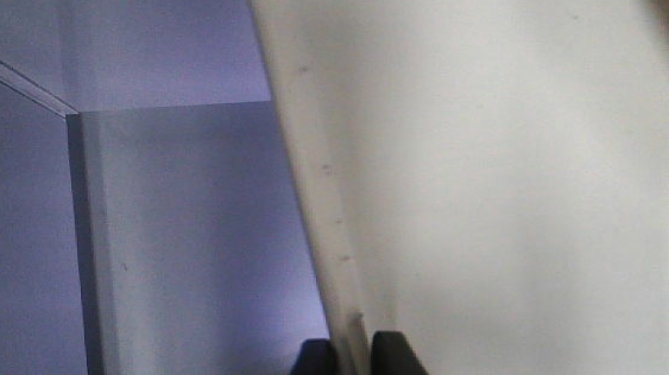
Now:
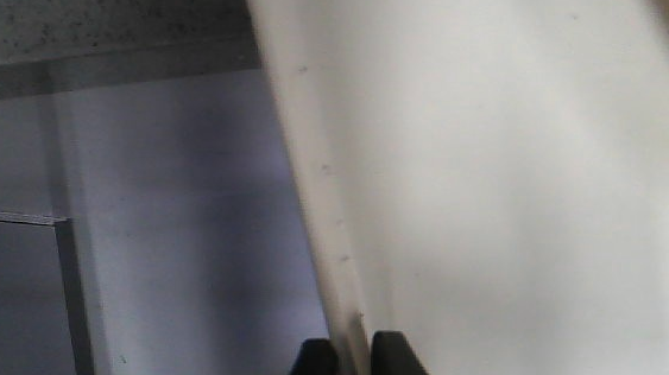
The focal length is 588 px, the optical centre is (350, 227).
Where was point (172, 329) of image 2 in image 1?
[176, 237]
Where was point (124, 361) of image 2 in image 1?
[126, 264]
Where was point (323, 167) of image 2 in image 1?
moved
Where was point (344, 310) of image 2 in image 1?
moved
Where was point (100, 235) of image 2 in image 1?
[111, 140]
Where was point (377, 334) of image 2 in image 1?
on the gripper
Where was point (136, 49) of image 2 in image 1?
out of view
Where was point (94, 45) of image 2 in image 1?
out of view
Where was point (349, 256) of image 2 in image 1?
moved
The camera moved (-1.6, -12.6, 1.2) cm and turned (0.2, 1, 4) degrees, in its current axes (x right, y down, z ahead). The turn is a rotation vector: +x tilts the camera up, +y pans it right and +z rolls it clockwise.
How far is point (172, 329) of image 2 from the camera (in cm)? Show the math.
Match in image 1: (176, 237)
Lens distortion: small
Corrected for the turn = (176, 237) rotated by (-0.2, -1, -4) degrees = (166, 252)
Shift in y = 252 - 329 = -77 px
Pixels from centre = 252 - 227 = 25 px
Depth = (focal length * move down - pixels from centre * move ahead) / shift = (588 * (-12.6) - 25 * 1.2) / (-77) = (-7408.8 - 30) / (-77) = -7438.8 / (-77) = 96.6 cm
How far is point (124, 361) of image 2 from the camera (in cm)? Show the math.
Match in image 1: (126, 264)
Lens distortion: small
Corrected for the turn = (126, 264) rotated by (-0.2, -1, -4) degrees = (117, 282)
Shift in y = 282 - 361 = -79 px
Pixels from centre = 282 - 227 = 55 px
Depth = (focal length * move down - pixels from centre * move ahead) / shift = (588 * (-12.6) - 55 * 1.2) / (-79) = (-7408.8 - 66) / (-79) = -7474.8 / (-79) = 94.6 cm
